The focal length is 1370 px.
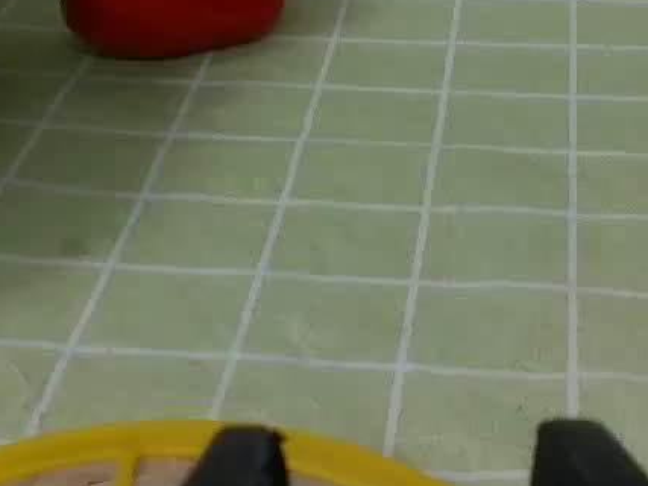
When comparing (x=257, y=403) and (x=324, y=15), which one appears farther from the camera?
(x=324, y=15)

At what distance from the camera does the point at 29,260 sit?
43.2 cm

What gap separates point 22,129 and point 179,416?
0.581 feet

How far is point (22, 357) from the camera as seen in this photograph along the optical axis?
0.392 metres

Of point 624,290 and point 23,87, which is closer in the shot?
point 624,290

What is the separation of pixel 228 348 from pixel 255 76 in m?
0.169

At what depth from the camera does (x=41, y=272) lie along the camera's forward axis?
427 millimetres

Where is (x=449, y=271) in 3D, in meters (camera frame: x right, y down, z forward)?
(0.038, 0.008, 0.413)

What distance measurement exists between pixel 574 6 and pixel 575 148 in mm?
110

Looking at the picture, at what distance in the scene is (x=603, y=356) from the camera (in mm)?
375

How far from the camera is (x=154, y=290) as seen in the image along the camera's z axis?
414 mm

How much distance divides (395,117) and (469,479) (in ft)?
0.605

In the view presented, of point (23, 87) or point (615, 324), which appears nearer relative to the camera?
point (615, 324)

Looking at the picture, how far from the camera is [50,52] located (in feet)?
1.815

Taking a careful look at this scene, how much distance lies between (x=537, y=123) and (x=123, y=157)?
5.75 inches

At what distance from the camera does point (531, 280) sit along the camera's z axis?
40.6cm

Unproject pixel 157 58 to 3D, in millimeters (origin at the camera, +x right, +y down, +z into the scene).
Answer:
(-66, -73, 542)

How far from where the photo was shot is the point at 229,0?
0.531 metres

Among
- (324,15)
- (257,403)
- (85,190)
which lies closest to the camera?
(257,403)

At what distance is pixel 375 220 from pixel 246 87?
0.357 ft

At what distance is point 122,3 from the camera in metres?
0.515

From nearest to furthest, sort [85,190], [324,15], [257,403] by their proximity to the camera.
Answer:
[257,403]
[85,190]
[324,15]

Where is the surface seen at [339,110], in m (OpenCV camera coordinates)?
(0.006, -0.049, 0.501)
